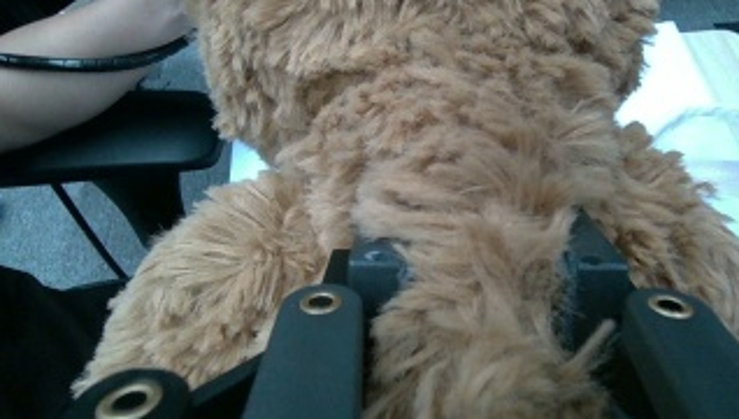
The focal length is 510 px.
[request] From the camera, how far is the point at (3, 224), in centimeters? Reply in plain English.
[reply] From where the picture was taken, the point at (3, 224) is about 129.6cm away.
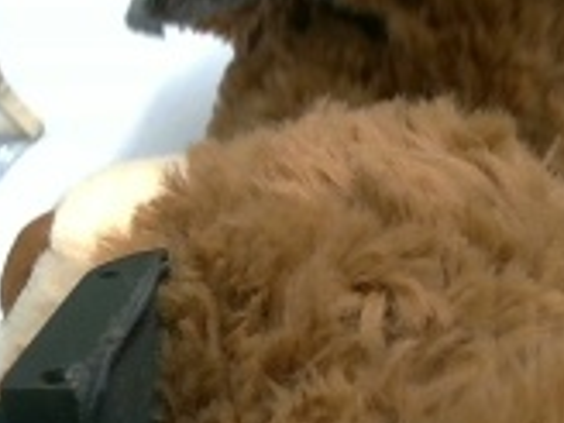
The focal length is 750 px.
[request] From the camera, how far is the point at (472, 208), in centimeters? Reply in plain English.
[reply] From where the picture was taken, the point at (472, 208) is about 9.1cm away.
